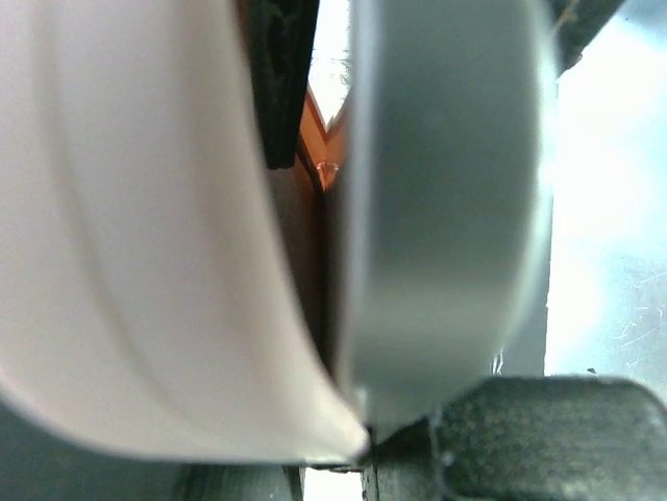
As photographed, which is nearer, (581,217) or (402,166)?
(402,166)

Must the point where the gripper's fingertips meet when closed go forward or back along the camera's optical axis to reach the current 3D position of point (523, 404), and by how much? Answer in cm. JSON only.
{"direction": "back", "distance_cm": 11.6}

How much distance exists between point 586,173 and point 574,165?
1.7 centimetres

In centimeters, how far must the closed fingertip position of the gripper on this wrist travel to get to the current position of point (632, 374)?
43.2

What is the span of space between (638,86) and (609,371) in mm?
336

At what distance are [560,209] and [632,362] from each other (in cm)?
18.0

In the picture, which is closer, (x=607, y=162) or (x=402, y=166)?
(x=402, y=166)

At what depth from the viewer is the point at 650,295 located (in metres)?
0.444

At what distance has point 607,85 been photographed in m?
0.466

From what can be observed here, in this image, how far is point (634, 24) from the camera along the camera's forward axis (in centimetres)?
49.0

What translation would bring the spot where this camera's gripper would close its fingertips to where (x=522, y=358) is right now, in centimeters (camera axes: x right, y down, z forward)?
(18.3, 8.1, 24.0)

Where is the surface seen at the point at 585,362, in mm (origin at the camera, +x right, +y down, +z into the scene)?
(255, 110, 410)

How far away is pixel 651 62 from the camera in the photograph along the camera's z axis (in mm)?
489

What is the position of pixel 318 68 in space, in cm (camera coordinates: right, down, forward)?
(-1.5, -17.1, 37.2)

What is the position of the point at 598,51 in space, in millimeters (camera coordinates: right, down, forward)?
(308, -236, 469)

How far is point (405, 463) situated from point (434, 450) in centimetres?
1.3

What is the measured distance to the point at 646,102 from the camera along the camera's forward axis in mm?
478

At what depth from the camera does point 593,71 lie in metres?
0.463

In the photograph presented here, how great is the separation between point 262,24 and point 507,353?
405 millimetres

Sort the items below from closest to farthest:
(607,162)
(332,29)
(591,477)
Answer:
(591,477)
(332,29)
(607,162)

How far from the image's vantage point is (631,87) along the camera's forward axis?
18.70 inches

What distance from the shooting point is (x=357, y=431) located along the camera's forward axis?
0.049 metres

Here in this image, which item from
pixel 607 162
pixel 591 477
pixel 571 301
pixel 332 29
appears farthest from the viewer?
pixel 607 162

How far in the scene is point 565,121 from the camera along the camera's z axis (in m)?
0.442

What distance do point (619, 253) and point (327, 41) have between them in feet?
1.244

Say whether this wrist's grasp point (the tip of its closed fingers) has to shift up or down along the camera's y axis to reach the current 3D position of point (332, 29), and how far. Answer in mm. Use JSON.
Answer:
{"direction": "up", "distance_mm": 231}
